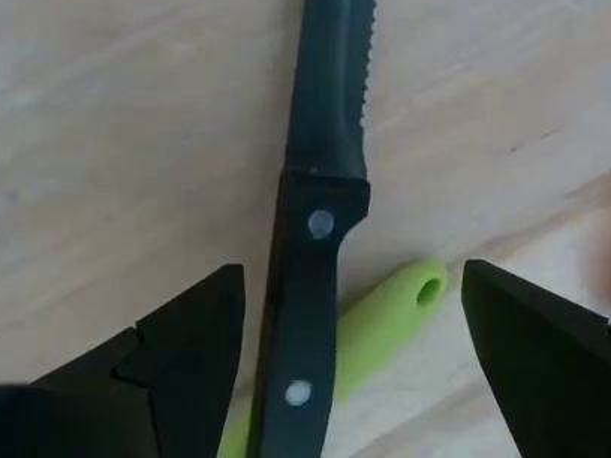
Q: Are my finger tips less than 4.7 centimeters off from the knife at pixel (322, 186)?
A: Yes
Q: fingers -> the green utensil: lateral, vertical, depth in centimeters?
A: Right: 1.1 centimeters, down: 2.4 centimeters and forward: 1.7 centimeters
